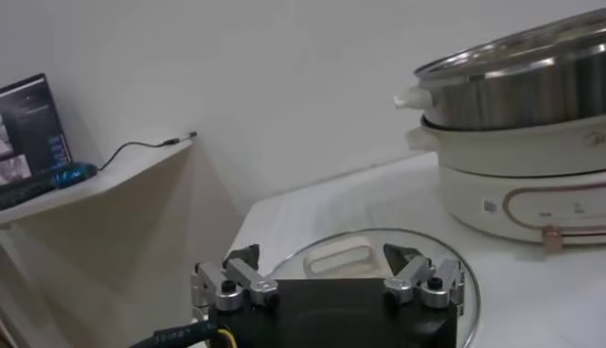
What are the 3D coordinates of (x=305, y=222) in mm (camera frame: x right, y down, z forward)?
(-1, 89, 607)

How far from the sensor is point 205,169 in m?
0.816

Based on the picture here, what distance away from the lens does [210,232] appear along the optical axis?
87.2 cm

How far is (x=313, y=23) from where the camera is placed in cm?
68.9

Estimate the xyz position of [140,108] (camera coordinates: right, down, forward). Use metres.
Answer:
(-0.417, -0.173, 0.778)

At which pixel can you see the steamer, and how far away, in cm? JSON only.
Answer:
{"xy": [530, 86], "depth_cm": 29.5}

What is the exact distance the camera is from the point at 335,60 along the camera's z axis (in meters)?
0.709

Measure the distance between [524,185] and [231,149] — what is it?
632 millimetres

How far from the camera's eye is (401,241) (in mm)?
452

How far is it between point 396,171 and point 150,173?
633 millimetres

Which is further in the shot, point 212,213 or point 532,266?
point 212,213

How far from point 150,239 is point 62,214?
26.1cm

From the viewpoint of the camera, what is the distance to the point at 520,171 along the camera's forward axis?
0.333 metres

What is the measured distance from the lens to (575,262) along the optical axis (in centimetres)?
32.1

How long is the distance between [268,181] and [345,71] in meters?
0.331

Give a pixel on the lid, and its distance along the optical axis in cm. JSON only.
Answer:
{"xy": [431, 249], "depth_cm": 41.4}

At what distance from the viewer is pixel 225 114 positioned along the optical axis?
767 millimetres

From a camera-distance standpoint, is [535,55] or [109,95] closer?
[535,55]

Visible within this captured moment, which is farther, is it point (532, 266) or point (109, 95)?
point (109, 95)
